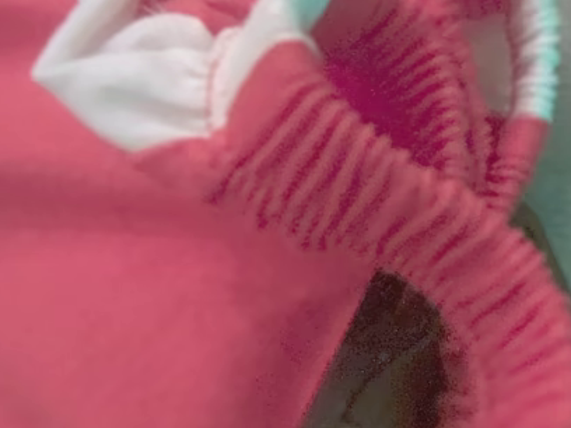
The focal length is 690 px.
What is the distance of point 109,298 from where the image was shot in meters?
0.12

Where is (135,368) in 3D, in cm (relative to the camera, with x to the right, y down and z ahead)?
(-2.2, 2.3, 11.4)

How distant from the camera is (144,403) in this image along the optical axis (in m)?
0.11

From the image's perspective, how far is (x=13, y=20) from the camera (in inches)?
6.32

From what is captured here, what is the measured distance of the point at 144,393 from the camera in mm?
111

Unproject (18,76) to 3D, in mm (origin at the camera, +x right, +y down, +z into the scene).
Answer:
(-53, -28, 155)

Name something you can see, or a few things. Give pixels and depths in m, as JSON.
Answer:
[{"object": "gathered elastic waistband", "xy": [459, 269], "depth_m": 0.074}]

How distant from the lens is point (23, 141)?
137 millimetres

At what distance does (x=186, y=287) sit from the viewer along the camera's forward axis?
0.386ft

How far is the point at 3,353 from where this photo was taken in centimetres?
12.7

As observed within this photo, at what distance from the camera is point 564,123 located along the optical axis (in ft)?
0.34
